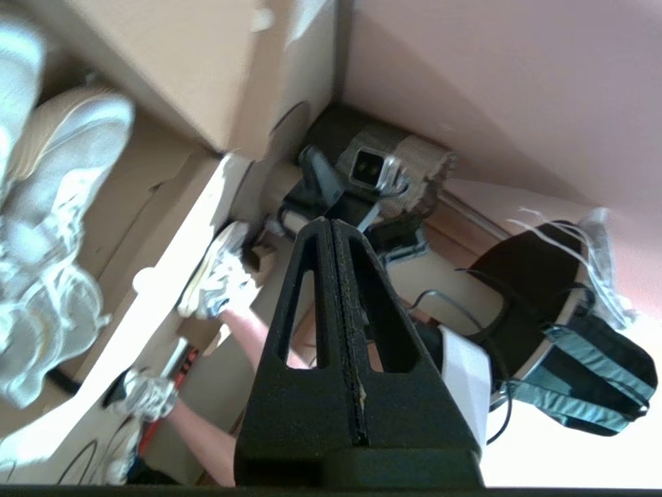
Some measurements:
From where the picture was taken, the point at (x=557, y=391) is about 978 mm away.
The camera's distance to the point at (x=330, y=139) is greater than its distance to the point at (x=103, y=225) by 773 mm.
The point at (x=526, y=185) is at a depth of 1174 mm.
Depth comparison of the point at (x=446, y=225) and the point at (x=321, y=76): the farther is the point at (x=446, y=225).
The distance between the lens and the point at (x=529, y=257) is 1145 mm.
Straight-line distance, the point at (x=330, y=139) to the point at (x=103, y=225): 849 mm.
